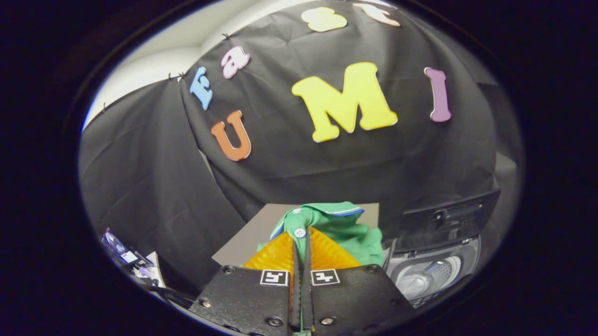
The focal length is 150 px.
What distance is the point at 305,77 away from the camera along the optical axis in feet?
1.634

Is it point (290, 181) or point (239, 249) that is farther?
point (290, 181)

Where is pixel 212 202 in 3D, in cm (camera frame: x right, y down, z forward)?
(-64.5, 27.4, 90.9)

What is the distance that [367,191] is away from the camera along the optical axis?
68.0 cm

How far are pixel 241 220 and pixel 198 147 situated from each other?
73.8cm

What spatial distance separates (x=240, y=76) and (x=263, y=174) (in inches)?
25.08

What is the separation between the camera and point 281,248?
0.102 metres

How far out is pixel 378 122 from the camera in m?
0.508

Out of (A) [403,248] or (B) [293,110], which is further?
(B) [293,110]

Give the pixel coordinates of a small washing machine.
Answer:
(427, 275)

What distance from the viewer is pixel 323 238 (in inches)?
4.56

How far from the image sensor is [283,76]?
520 mm

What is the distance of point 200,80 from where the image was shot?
0.605 metres

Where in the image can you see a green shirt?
(348, 228)

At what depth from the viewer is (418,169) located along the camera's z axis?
1.776ft

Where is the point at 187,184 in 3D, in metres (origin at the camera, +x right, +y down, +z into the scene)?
(-0.764, 0.115, 0.764)

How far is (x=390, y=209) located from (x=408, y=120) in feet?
1.709

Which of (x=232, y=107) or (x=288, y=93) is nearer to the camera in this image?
(x=288, y=93)

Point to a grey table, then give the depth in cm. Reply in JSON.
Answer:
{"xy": [243, 240], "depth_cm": 33.2}

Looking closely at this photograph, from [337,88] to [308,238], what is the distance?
1.889 ft
